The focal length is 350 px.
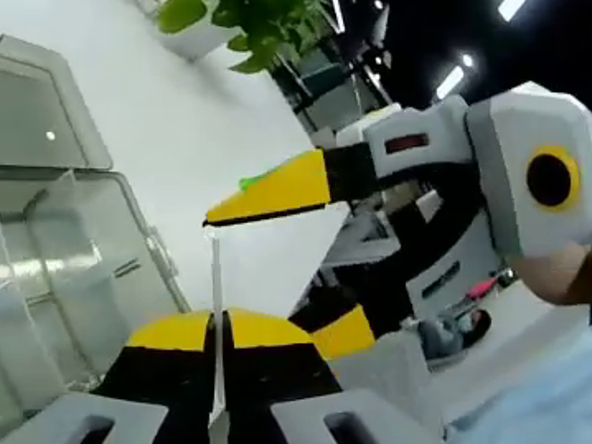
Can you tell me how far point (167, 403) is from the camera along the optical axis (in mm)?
62

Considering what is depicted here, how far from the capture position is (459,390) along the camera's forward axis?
169.6 centimetres

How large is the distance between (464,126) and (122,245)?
20.7 centimetres

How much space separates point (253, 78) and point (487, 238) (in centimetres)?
120.0

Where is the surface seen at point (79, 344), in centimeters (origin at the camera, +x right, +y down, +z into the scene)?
(-11.7, 7.7, 16.4)

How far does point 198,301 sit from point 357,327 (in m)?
0.196

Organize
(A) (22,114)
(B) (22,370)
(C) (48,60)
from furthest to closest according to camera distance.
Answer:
(C) (48,60) > (A) (22,114) > (B) (22,370)

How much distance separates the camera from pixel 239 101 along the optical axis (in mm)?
816

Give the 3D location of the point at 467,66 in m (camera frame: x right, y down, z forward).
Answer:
(2.329, -1.813, 3.802)

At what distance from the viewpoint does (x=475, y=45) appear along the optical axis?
3521 millimetres

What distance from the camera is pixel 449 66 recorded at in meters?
4.248

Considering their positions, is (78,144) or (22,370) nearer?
(22,370)

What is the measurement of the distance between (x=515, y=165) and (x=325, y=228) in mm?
833

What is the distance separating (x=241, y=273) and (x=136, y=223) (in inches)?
8.23

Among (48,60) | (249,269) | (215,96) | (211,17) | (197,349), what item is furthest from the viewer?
(215,96)

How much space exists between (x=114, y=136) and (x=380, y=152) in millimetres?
254

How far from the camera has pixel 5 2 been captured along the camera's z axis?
7.27 inches

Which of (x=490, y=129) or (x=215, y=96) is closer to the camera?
(x=490, y=129)

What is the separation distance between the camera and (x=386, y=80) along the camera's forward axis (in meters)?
5.372

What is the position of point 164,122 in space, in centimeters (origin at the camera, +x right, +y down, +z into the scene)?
(-15.9, -11.9, 38.8)

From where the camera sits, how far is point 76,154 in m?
0.191

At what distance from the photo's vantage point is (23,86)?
0.164 meters

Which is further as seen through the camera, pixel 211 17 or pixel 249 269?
pixel 211 17
